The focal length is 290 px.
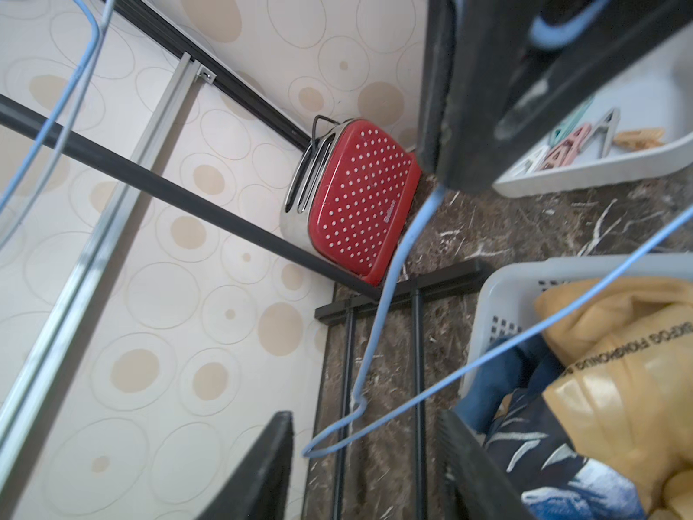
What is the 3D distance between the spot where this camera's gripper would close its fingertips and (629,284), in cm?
21.6

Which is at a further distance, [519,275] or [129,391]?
[129,391]

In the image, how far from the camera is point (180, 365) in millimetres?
502

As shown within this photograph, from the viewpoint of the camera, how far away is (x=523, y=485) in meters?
0.180

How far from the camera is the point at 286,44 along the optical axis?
0.579 metres

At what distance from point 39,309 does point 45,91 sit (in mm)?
304

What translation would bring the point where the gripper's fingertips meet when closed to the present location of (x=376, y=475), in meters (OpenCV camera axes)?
(0.041, 0.260, 0.351)

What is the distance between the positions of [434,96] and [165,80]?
0.699 meters

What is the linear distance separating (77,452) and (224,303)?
25.9cm

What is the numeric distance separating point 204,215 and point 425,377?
1.209ft

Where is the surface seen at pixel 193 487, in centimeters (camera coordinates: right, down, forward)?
(-23.9, 33.6, 47.6)

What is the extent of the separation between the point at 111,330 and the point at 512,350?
54.2 centimetres

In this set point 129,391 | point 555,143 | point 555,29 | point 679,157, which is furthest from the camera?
point 129,391

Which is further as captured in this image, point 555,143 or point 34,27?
point 34,27

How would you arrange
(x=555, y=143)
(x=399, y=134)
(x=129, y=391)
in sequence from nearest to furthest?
(x=555, y=143) → (x=129, y=391) → (x=399, y=134)

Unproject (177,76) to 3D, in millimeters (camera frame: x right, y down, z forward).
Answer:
(-319, -327, 575)

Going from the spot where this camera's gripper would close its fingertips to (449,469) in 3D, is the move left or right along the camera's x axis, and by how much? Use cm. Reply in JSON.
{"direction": "right", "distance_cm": 1.8}

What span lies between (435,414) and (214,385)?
378mm

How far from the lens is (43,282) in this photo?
0.416 meters

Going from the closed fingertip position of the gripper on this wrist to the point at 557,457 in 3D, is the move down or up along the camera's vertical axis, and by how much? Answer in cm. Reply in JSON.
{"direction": "down", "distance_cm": 6.2}

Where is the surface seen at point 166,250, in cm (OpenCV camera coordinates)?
(-30.9, -1.5, 52.5)

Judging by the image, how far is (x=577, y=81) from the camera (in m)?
0.059

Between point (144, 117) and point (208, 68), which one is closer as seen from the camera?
point (144, 117)

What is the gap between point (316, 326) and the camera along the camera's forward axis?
0.686m

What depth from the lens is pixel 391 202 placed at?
557mm

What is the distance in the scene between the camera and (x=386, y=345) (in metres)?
0.518

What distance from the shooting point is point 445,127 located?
67 millimetres
